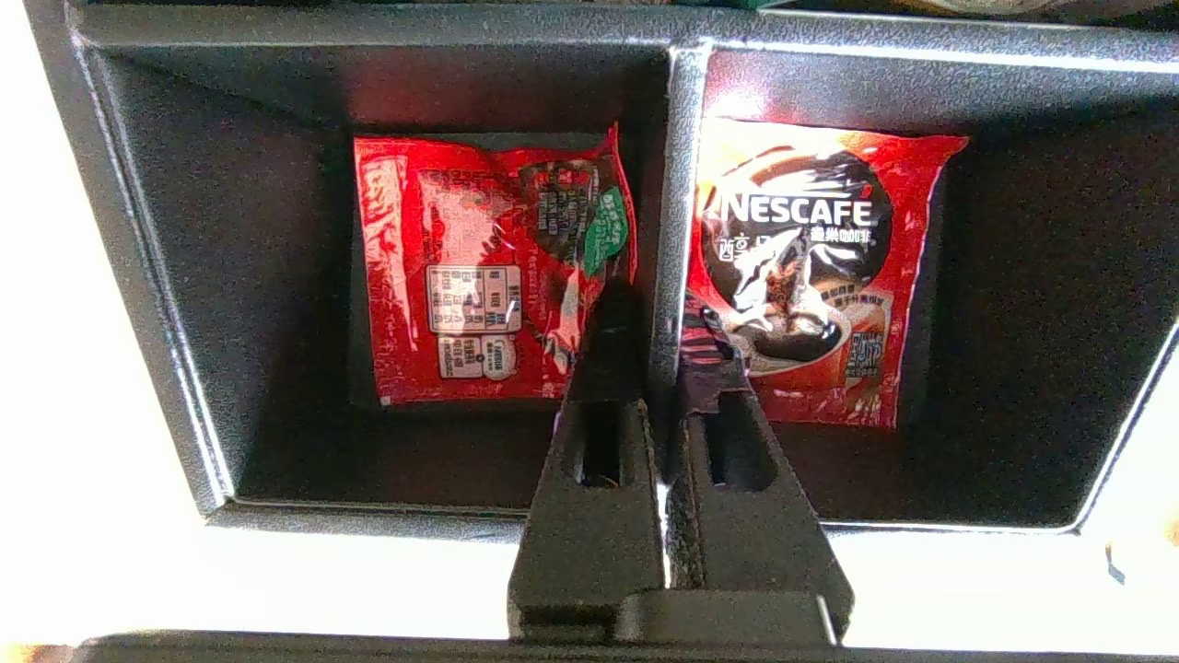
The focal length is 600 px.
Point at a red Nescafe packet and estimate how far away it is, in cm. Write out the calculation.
Position in the image: (497, 228)
Endpoints: (492, 152), (503, 398)
Apparent size = √((503 - 492)² + (398 - 152)²) = 246 px
Physical size ≈ 6.9 cm
Depth = focal length × physical size / apparent size = 600 × 6.9 / 246 = 16.8 cm
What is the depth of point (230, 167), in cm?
12.6
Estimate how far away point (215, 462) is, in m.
0.12
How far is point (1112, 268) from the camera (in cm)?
12.8
